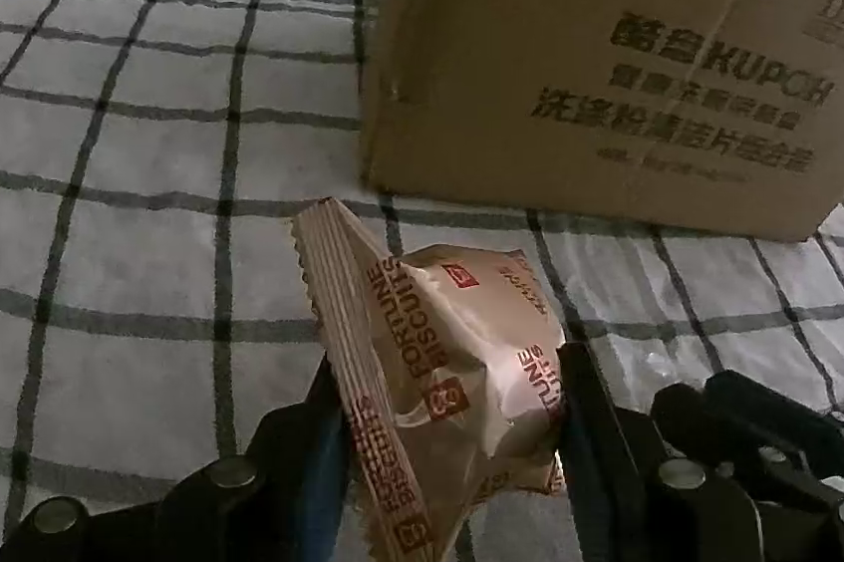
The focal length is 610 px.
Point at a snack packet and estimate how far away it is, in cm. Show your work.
Position in the image: (443, 343)
Opposite edges: (342, 399), (558, 346)
Apparent size = sqrt((558 - 342)**2 + (399 - 346)**2) = 222 px
True size ~ 4.0 cm
Depth = focal length * true size / apparent size = 610 * 4.0 / 222 = 11.0 cm
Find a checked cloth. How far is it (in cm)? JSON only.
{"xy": [6, 271], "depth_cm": 16.1}
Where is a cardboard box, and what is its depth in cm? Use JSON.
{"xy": [615, 19], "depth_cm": 18.3}
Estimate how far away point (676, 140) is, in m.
0.223
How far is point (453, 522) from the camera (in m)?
0.093
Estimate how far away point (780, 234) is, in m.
0.275
